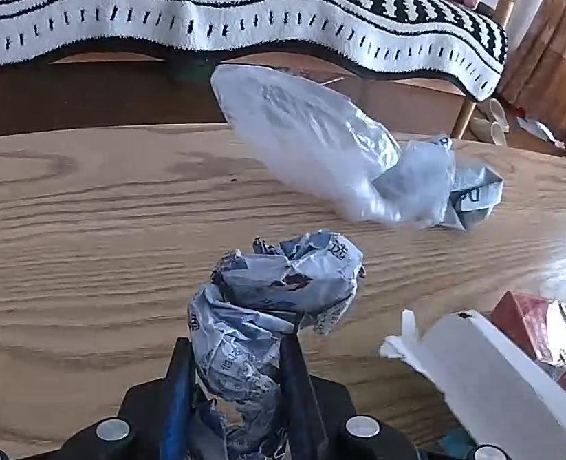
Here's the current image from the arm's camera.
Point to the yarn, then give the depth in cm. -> not in frame
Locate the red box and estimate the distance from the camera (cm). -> (x=547, y=342), 21.2 cm
